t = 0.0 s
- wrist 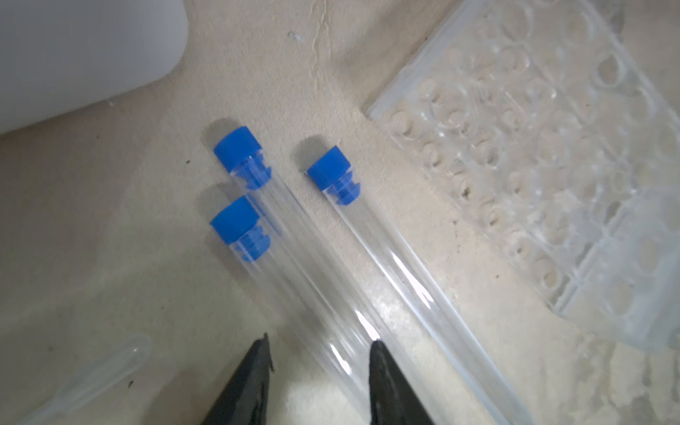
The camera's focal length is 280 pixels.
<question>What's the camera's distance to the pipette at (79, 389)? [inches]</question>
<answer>About 4.0 inches.</answer>
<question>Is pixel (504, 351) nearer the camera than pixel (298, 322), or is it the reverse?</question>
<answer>Pixel (298, 322).</answer>
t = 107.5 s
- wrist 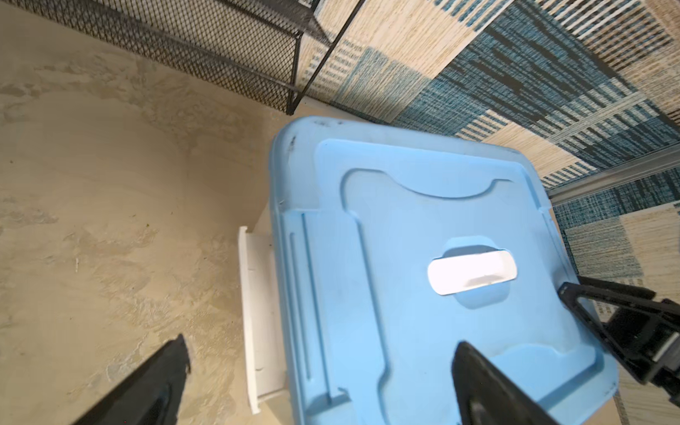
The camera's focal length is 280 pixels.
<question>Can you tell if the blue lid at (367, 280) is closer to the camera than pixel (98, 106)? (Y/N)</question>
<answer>Y.</answer>
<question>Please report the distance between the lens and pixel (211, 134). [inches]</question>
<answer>About 13.6 inches.</answer>
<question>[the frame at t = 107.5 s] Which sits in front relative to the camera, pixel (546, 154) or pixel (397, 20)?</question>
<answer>Pixel (397, 20).</answer>
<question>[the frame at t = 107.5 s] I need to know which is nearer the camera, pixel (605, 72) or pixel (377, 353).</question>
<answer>Pixel (377, 353).</answer>
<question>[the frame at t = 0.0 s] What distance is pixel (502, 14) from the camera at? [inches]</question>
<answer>About 5.3 inches.</answer>
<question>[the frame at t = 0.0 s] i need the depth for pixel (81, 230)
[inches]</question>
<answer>About 3.9 inches.</answer>
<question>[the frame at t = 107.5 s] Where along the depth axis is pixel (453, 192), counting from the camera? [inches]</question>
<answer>About 10.1 inches.</answer>
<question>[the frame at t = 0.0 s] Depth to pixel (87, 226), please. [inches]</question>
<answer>About 3.9 inches.</answer>
